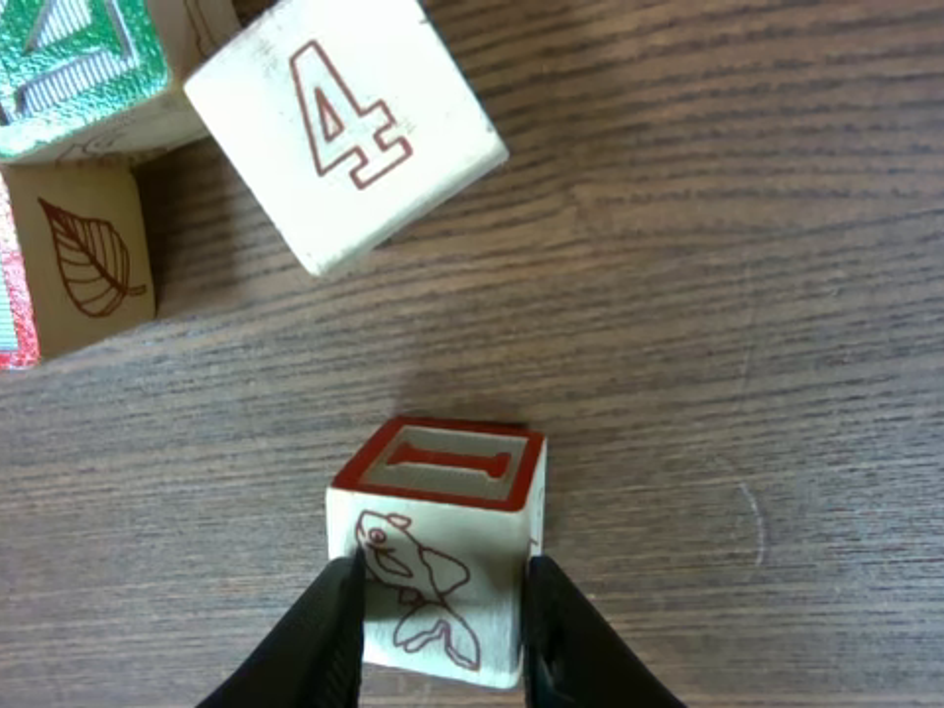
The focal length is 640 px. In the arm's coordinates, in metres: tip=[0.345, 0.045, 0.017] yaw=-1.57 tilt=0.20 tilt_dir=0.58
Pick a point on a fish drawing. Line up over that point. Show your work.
Fish drawing: at (413, 569)
Where the gripper would land: (443, 586)
Error right in the picture ≈ -0.004 m
Error up in the picture ≈ 0.003 m
Picture right, in the arm's axes = (cos(yaw), sin(yaw)) = (cos(-1.57), sin(-1.57)) = (0.001, -1.000)
Picture up, in the arm's axes = (-sin(yaw), cos(yaw)) = (1.000, 0.001)
Move = error right × picture right + error up × picture up = -0.004 × (0.001, -1.000) + 0.003 × (1.000, 0.001) = (0.003, 0.004) m
Goal = tip + move = (0.345, 0.045) + (0.003, 0.004) = (0.348, 0.049) m
Distance to move = √(0.003² + 0.004²) = 0.005 m
Lined up already (within 0.02 m)? 0.005 < 0.02, so yes
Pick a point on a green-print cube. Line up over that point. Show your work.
Green-print cube: at (71, 67)
Where the gripper would land: (443, 586)
Error right in the picture ≈ -0.049 m
Error up in the picture ≈ 0.073 m
Picture right, in the arm's axes = (cos(yaw), sin(yaw)) = (cos(-1.57), sin(-1.57)) = (0.001, -1.000)
Picture up, in the arm's axes = (-sin(yaw), cos(yaw)) = (1.000, 0.001)
Move = error right × picture right + error up × picture up = -0.049 × (0.001, -1.000) + 0.073 × (1.000, 0.001) = (0.073, 0.049) m
Goal = tip + move = (0.345, 0.045) + (0.073, 0.049) = (0.418, 0.094) m
Distance to move = √(0.073² + 0.049²) = 0.088 m
Lined up already (within 0.02 m)? 0.088 ≥ 0.02, so no
